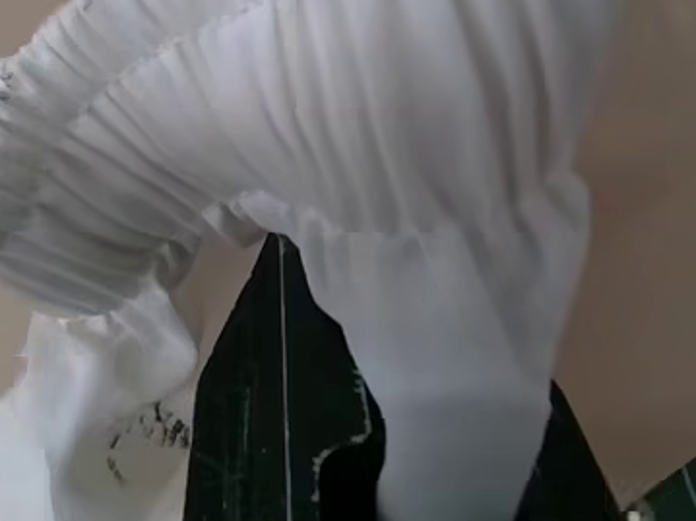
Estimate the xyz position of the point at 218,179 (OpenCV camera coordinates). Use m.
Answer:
(-0.011, -0.007, 0.066)

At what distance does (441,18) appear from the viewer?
0.221 ft

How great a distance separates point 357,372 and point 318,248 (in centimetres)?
1.1

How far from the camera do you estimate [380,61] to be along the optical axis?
6.8 centimetres

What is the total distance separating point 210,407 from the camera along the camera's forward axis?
0.07 meters

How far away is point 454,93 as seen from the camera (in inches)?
2.75

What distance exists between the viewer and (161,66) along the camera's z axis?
0.06 metres

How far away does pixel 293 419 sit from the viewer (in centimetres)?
6.1

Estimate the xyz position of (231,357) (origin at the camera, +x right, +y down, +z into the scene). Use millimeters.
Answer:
(-10, 9, 68)

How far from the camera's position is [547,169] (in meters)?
0.08

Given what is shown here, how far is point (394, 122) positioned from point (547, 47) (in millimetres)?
16

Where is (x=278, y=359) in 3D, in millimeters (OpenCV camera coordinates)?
(-6, 8, 65)

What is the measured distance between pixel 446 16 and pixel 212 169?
0.082 ft

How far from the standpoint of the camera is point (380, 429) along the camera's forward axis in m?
0.06

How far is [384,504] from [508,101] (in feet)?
0.12

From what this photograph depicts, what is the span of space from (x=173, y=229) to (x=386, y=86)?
24 mm

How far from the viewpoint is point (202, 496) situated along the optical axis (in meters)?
0.06
